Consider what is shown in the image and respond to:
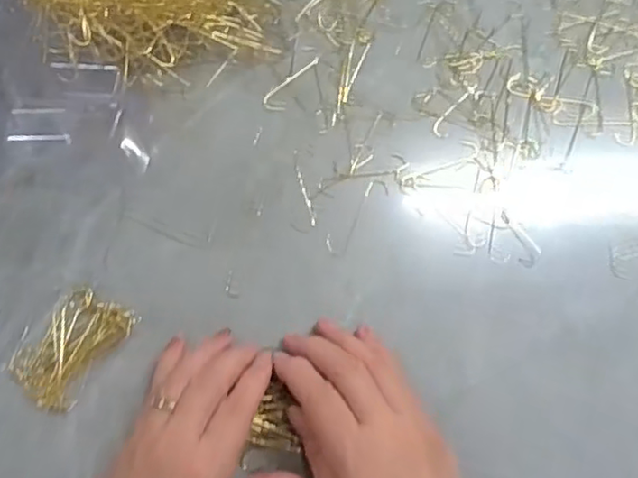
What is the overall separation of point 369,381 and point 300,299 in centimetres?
7.5

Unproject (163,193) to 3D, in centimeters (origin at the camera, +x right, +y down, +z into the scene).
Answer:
(-10.4, -3.1, 41.6)

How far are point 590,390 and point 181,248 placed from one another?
0.266m

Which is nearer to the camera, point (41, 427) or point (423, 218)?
point (41, 427)

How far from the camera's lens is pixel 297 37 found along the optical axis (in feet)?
1.552

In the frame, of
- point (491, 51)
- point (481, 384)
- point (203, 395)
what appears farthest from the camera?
point (491, 51)

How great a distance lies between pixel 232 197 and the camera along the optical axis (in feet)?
1.383

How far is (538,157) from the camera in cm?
46.3

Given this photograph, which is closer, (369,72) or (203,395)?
(203,395)

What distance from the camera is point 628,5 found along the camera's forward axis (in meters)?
0.525

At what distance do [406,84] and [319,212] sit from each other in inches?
4.85

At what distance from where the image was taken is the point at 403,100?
46.4cm

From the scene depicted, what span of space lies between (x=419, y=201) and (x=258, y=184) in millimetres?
108

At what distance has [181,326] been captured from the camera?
379 mm

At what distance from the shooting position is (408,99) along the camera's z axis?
0.465 m

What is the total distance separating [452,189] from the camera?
0.442 m

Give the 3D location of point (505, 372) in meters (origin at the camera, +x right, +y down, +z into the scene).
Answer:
(0.113, 0.081, 0.403)

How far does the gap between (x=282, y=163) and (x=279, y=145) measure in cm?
1.5

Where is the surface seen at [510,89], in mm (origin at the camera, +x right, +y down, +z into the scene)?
(138, -109, 480)

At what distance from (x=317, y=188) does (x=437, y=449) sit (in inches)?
7.09

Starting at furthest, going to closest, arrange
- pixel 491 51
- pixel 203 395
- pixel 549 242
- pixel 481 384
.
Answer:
pixel 491 51 → pixel 549 242 → pixel 481 384 → pixel 203 395

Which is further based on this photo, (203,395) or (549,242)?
(549,242)

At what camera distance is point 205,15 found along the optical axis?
440 millimetres
